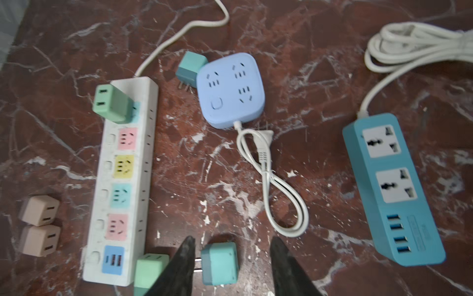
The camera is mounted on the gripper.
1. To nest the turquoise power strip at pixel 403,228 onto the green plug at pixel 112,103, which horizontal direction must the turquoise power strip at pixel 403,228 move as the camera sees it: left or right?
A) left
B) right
A) left
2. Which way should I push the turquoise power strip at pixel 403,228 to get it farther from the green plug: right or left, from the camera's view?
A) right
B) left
A) right
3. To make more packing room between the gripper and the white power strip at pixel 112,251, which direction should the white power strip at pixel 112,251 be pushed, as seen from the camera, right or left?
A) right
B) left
B) left
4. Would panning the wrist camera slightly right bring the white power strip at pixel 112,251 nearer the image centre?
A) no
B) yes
A) no
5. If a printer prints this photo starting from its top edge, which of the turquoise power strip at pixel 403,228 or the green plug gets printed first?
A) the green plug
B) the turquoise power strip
A) the green plug
